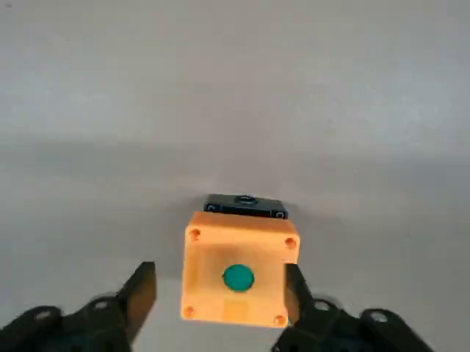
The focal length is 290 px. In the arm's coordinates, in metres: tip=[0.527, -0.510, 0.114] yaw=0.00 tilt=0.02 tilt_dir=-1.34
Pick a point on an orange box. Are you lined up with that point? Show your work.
Orange box: at (221, 241)
Where the gripper would land: (224, 246)
Gap right in the picture ≈ -0.002 m
Gap up in the picture ≈ 0.004 m
Picture right, in the arm's axes = (cos(yaw), sin(yaw)) = (cos(0.00), sin(0.00)) = (1.000, 0.000)
Picture up, in the arm's axes = (-sin(yaw), cos(yaw)) = (0.000, 1.000)
Move = gap right * picture right + gap up * picture up = -0.002 * (1.000, 0.000) + 0.004 * (0.000, 1.000) = (-0.002, 0.004) m
Goal = tip + move = (0.527, -0.510) + (-0.002, 0.004) = (0.525, -0.506) m
Length of the move = sqrt((-0.002)^2 + 0.004^2) = 0.004 m
Lined up (within 0.02 m)? 0.004 < 0.02, so yes
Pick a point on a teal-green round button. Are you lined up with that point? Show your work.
Teal-green round button: at (239, 276)
Where the gripper would land: (224, 246)
Gap right in the picture ≈ 0.010 m
Gap up in the picture ≈ -0.022 m
Picture right, in the arm's axes = (cos(yaw), sin(yaw)) = (cos(0.00), sin(0.00)) = (1.000, 0.000)
Picture up, in the arm's axes = (-sin(yaw), cos(yaw)) = (0.000, 1.000)
Move = gap right * picture right + gap up * picture up = 0.010 * (1.000, 0.000) + (-0.022) * (0.000, 1.000) = (0.010, -0.022) m
Goal = tip + move = (0.527, -0.510) + (0.010, -0.022) = (0.537, -0.532) m
Length of the move = sqrt(0.010^2 + (-0.022)^2) = 0.024 m
Lined up (within 0.02 m)? 0.024 >= 0.02, so no
